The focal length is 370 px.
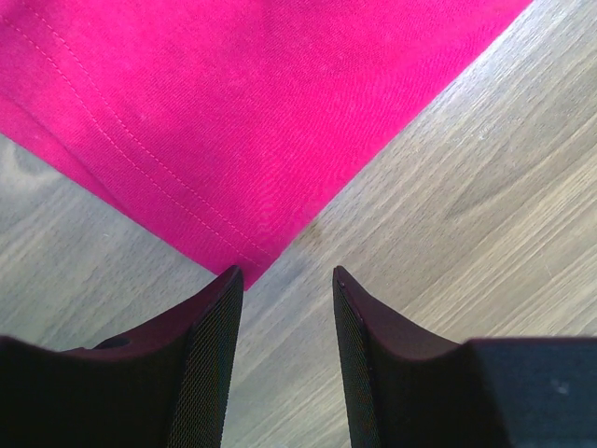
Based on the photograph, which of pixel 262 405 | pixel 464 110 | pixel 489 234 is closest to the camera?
pixel 464 110

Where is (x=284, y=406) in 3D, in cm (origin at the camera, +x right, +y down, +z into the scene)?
(-1.0, 10.1, 20.6)

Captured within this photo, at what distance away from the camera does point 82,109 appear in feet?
0.405

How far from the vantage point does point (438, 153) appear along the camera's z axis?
157mm

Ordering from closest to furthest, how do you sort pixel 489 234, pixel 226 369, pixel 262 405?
pixel 226 369, pixel 489 234, pixel 262 405

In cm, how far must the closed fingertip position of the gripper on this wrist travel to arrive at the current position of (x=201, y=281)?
4.2

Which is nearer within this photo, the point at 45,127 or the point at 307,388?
the point at 45,127

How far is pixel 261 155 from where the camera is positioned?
14.0 cm

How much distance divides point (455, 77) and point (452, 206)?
0.058 meters

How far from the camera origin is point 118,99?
0.408ft

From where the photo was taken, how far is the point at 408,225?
16.9 cm

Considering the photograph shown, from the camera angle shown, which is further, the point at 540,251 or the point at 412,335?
the point at 540,251

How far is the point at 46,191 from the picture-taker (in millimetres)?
136

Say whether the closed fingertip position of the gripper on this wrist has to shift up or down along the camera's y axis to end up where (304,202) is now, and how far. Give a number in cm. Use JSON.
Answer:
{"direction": "up", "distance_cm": 2.7}

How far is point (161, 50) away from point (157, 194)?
51 mm

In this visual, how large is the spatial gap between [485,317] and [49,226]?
21.8 cm

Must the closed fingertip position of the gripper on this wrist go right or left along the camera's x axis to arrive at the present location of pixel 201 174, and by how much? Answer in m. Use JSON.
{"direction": "left", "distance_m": 0.033}

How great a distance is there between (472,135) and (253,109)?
94mm

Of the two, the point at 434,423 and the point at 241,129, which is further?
the point at 241,129

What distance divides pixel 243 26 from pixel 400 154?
3.08 inches

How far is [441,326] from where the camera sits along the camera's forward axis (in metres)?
0.200

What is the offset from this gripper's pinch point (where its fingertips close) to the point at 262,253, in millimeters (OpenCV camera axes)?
(-11, -6, 10)

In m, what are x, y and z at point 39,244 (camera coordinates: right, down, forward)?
(-0.104, 0.006, 0.144)

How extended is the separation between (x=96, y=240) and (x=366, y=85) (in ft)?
0.400

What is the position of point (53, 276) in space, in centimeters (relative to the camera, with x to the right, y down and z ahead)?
(-10.3, 2.0, 15.0)

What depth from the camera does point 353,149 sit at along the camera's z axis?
0.146 metres

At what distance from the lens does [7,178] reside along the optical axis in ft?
0.432
